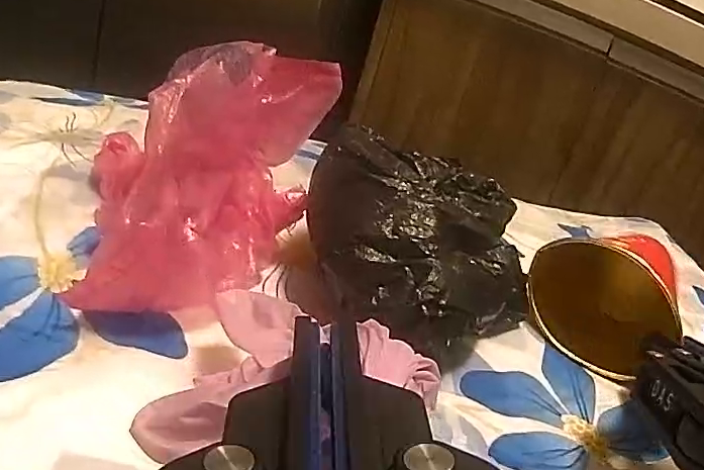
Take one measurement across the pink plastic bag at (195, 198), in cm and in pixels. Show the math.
True size: about 10.2 cm
Opposite edges: (162, 309), (242, 43)
Size in the image = sqrt((242 - 162)^2 + (309 - 43)^2) = 278 px
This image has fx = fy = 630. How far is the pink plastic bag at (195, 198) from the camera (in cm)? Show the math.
Distance from the camera = focal length * true size / size in the image = 630 * 10.2 / 278 = 23.1 cm
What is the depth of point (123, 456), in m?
0.165
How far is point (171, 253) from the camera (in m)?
0.202
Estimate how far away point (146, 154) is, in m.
0.197
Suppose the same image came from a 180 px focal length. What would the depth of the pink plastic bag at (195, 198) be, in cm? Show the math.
Distance from the camera = focal length * true size / size in the image = 180 * 10.2 / 278 = 6.6 cm
